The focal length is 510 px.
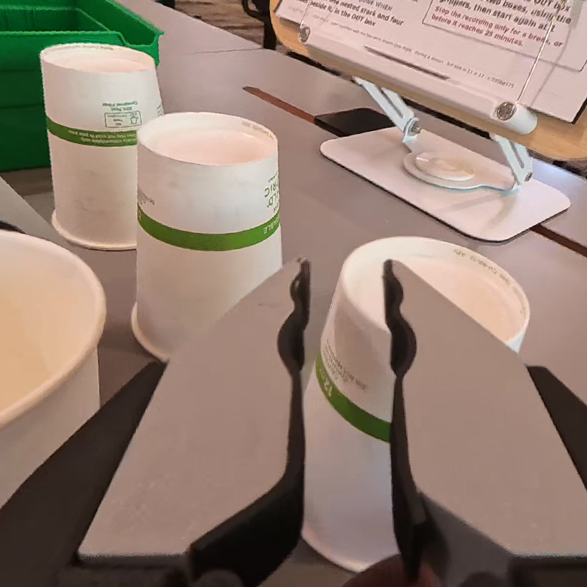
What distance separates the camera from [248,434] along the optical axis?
0.263 feet

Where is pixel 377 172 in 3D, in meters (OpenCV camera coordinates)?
(0.085, -0.117, 0.496)

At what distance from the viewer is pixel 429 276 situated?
15.2 cm

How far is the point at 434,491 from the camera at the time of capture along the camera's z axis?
6.8 cm

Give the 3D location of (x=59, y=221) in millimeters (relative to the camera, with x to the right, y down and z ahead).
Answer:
(-156, -47, 368)

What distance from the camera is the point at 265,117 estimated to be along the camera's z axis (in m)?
0.595

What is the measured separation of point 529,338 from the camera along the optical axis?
1.039 ft

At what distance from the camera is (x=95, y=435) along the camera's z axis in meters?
0.082

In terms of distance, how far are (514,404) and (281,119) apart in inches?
22.28

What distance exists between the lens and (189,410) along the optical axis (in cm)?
8.6

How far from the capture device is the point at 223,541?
0.065m

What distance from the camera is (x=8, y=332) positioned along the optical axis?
0.551 ft

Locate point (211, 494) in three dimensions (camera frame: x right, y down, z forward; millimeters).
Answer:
(-11, 28, 71)
